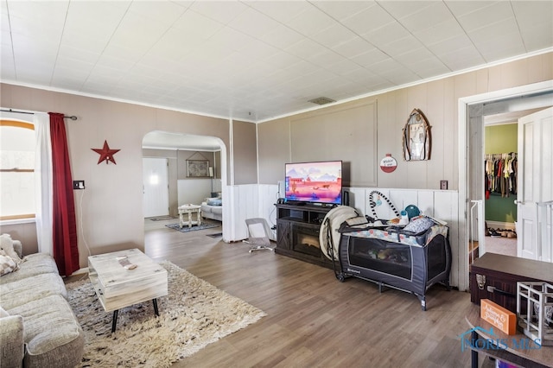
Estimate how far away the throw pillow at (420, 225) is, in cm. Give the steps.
Edge pixels: (403, 230), (433, 220)
Physical size ~ 31.9 cm
Apparent size = sqrt((433 - 403)**2 + (230 - 220)**2) = 32 px
Focal length ~ 270 px
Distance from the camera = focal length * physical size / apparent size = 270 * 31.9 / 32 = 269.2 cm
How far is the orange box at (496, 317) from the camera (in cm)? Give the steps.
Edge pixels: (480, 307), (516, 327)
Physical size ~ 20.1 cm
Apparent size = sqrt((516 - 480)**2 + (327 - 307)**2) = 41 px
Distance from the camera = focal length * physical size / apparent size = 270 * 20.1 / 41 = 132.4 cm
